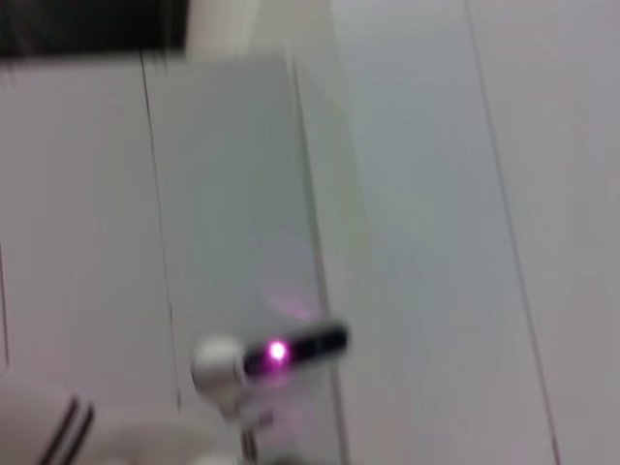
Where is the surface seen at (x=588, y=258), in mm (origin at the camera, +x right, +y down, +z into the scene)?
(251, 22, 547)

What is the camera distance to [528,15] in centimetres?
58.8

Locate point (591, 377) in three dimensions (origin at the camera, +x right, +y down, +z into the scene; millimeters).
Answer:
(260, 135, 561)

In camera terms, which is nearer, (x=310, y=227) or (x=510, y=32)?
(x=510, y=32)

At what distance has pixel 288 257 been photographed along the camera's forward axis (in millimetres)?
1379

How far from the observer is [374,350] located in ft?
3.504

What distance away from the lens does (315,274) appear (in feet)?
4.528

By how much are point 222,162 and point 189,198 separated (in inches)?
4.67

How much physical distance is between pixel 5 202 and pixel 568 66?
1.209 meters

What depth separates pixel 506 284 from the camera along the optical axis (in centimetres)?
66.9

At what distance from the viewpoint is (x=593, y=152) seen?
528 millimetres

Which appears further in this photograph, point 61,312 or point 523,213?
point 61,312

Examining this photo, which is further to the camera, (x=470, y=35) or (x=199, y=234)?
(x=199, y=234)

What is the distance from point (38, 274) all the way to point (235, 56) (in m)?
0.707

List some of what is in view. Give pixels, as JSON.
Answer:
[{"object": "pink light", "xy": [276, 352]}]

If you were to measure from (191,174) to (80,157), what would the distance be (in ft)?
0.828

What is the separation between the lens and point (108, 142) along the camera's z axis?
138.9 centimetres

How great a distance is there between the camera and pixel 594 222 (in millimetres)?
536
